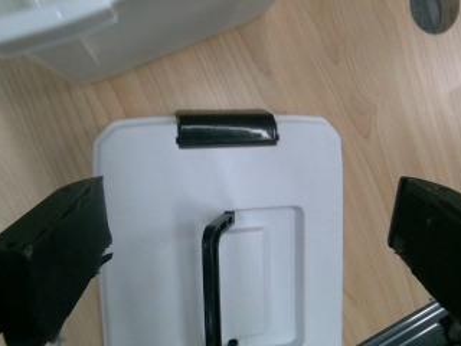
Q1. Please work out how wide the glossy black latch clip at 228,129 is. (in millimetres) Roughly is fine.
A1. Maybe 24 millimeters.

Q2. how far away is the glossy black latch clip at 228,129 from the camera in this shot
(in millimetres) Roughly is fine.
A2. About 210 millimeters.

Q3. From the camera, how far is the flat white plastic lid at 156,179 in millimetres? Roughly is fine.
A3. It's roughly 216 millimeters from the lens.

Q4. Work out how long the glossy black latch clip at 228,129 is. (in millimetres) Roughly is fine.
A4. close to 68 millimeters

